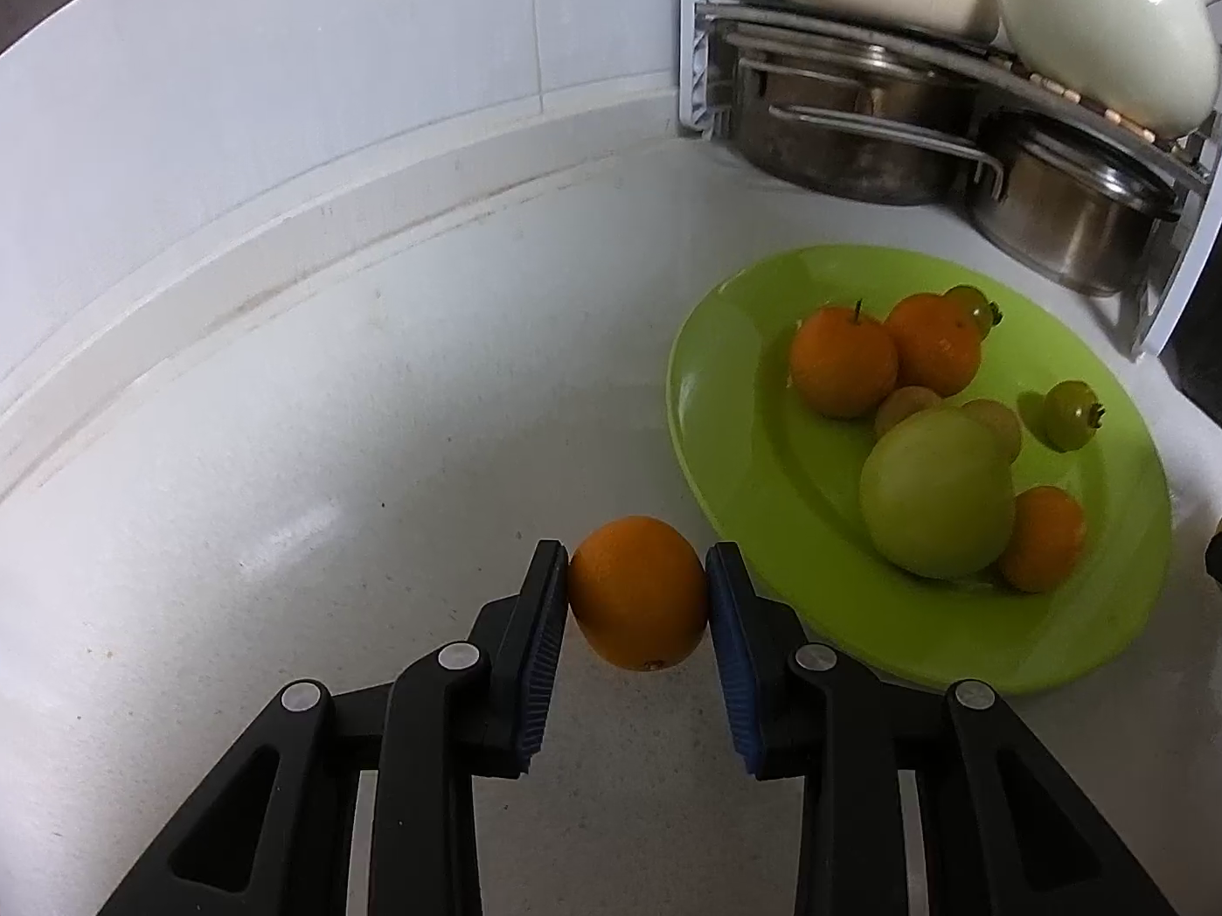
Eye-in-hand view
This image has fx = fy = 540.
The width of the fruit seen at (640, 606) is 29 mm.
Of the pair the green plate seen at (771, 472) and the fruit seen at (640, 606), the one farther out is the green plate.
